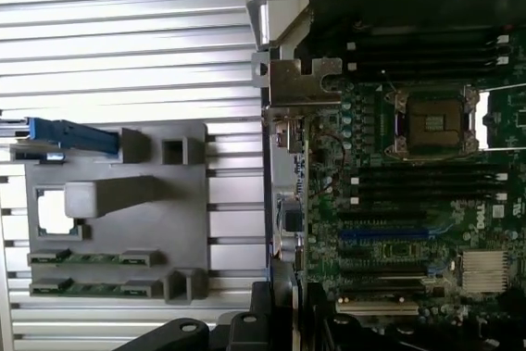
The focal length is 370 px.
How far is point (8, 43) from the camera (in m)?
0.432
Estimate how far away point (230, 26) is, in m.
0.407
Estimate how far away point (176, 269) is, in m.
0.419
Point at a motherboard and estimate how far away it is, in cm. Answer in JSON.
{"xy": [432, 220], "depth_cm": 38.6}
